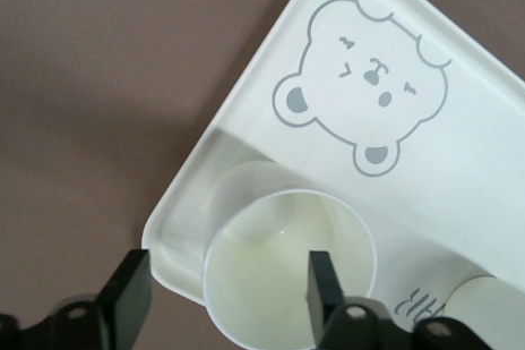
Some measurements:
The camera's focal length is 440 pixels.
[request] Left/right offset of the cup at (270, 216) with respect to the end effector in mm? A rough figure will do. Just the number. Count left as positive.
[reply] -19
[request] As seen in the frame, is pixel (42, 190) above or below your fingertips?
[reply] above
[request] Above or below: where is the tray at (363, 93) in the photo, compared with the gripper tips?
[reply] above
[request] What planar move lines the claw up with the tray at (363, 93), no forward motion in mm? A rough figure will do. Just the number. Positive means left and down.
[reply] [-75, -69]
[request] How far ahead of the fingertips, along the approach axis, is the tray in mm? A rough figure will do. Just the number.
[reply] 107
